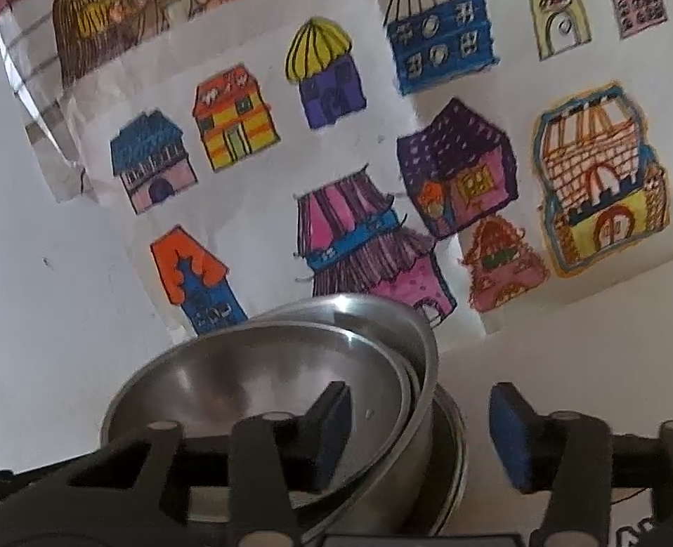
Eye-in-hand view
Say the depth of the point at (294,225). (in centimetres) Leave out the unit.

28.5

Roughly how much farther back than the point at (461,107) is the point at (46,380) in centimetres? Leave out the unit.

8.9

Roughly how far is the point at (461,107) from the point at (132,37) in the actual scene in centimetres? Leave out the unit.

18.1

Compute the norm of the vector from the point at (635,320) to the point at (239,154). (in centimetres) Leave out the unit.

23.4

